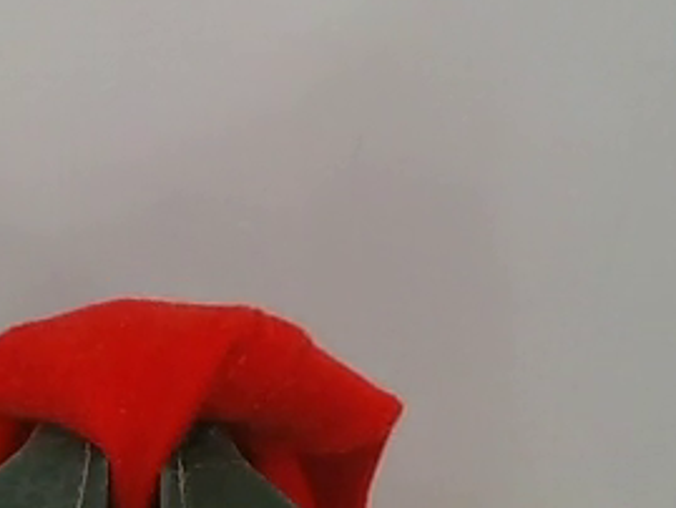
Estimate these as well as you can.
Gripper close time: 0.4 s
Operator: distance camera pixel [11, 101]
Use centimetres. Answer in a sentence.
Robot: Pixel [11, 101] is at a depth of 35.0 cm.
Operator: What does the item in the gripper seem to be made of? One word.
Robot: Fabric
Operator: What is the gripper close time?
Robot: 0.4 s
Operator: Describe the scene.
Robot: A piece of bright red cloth is bunched and folded at the lower left, apparently held by dark gripper fingers at the bottom edge. Behind it is a plain, pale grey surface with soft shadows. The rest of the view is empty.
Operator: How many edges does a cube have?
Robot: A cube has twelve edges.
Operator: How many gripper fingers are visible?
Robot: Two gripper fingers are visible.
